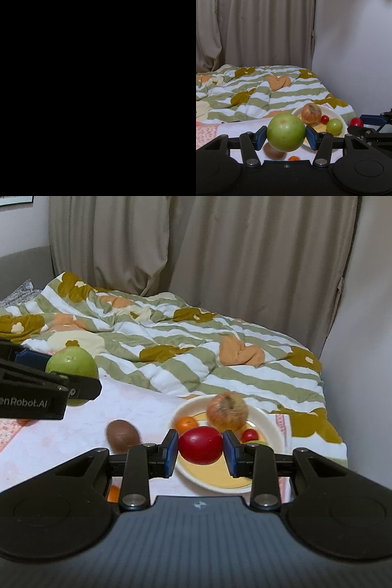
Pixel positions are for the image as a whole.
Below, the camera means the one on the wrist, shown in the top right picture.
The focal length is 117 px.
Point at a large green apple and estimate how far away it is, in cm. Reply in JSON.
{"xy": [286, 132], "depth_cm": 13.0}
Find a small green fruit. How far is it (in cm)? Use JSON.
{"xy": [334, 125], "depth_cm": 35.0}
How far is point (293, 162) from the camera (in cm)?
6.3
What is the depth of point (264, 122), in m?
0.410
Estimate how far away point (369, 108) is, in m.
0.697
